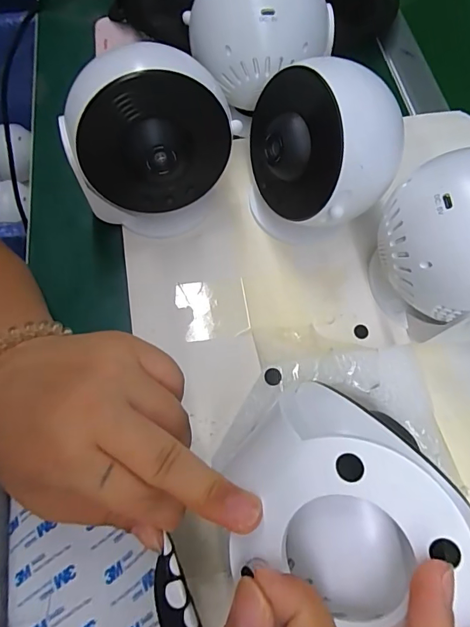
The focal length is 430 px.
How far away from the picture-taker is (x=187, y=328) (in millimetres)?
311

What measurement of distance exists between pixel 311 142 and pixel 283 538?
0.695 ft

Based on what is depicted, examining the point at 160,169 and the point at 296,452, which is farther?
the point at 160,169

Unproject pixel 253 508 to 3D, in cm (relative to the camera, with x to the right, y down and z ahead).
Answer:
(0.7, 7.0, 16.6)

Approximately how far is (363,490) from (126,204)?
226 millimetres

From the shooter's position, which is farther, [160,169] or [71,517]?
[160,169]

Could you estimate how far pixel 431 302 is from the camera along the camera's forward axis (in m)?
0.247

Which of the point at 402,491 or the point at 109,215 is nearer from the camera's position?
the point at 402,491

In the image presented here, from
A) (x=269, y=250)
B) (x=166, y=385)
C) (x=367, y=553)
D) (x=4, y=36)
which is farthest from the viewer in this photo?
(x=4, y=36)

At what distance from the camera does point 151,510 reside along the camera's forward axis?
17.9 cm

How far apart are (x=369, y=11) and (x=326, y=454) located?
0.436 m

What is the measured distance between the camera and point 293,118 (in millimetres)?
257

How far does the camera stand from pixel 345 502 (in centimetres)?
17.6

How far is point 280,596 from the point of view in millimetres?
157

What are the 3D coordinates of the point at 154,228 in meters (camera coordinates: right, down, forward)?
(-0.064, -0.069, 0.335)

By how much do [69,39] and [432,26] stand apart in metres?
0.599

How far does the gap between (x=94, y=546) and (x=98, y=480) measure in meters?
0.098

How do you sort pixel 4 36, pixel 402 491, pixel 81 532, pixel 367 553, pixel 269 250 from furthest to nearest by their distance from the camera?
pixel 4 36 > pixel 269 250 > pixel 81 532 > pixel 367 553 > pixel 402 491

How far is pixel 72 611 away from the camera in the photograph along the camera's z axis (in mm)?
240

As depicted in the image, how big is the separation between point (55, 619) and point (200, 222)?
10.16 inches

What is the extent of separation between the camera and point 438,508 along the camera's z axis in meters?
0.153

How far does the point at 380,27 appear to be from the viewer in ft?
1.327

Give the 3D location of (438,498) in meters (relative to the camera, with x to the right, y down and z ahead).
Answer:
(0.070, 0.062, 0.153)
